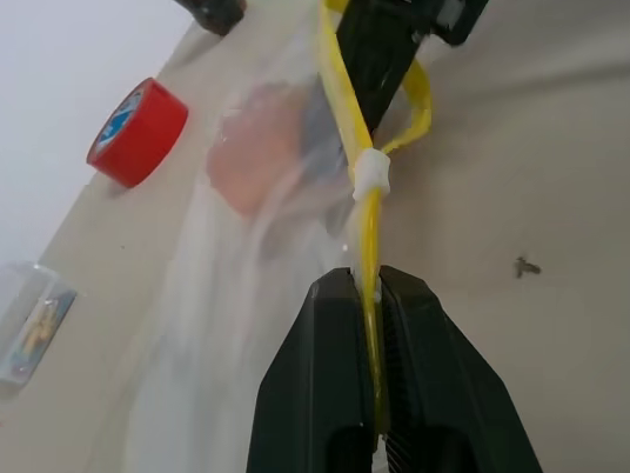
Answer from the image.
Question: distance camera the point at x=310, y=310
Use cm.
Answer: 7.6 cm

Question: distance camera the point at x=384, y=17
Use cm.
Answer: 16.2 cm

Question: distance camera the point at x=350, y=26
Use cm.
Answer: 17.0 cm

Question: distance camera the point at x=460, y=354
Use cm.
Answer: 6.8 cm

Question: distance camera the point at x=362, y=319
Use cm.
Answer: 7.5 cm

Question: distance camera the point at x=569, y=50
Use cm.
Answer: 17.3 cm

